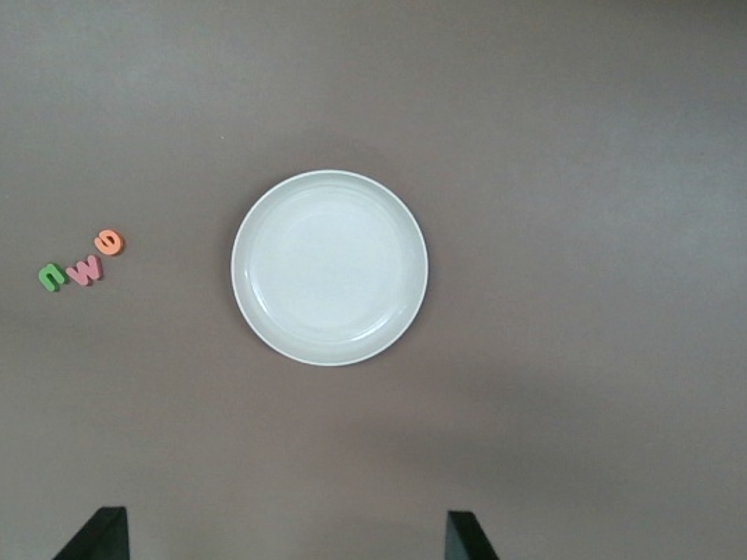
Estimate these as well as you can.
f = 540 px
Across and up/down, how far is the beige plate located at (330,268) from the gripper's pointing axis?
right 1.8 cm, then up 7.3 cm
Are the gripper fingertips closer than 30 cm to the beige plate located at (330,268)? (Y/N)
N
